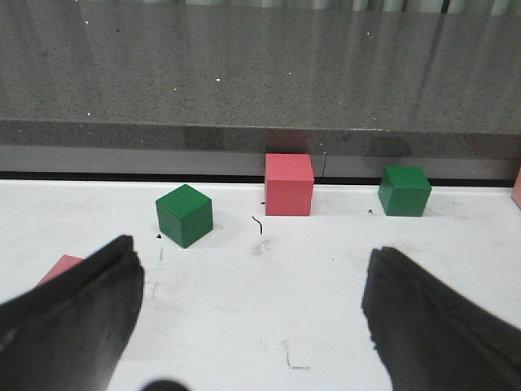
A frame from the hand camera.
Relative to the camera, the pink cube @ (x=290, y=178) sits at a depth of 495 mm.
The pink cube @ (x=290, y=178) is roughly 60 mm across.
